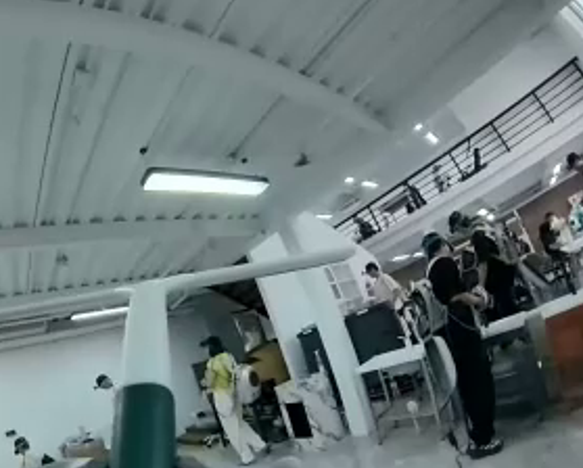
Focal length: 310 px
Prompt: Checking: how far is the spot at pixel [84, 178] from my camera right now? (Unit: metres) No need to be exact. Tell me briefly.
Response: I'd say 2.1m.

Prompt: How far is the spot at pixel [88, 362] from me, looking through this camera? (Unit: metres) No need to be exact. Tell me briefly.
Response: Close to 4.2m.

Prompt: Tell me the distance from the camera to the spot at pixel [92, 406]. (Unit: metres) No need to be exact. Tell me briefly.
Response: Close to 3.9m.

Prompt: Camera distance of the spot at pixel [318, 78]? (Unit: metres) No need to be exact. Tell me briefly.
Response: That's 2.6m.

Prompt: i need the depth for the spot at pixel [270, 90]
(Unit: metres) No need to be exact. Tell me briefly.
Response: 2.5m.

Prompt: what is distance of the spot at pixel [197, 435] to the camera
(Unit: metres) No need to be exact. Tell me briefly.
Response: Depth: 4.6m.

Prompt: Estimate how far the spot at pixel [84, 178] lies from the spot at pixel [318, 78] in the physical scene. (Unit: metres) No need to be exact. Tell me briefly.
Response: About 2.0m, straight-line.

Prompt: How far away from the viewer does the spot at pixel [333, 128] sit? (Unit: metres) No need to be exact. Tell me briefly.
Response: Approximately 3.4m.

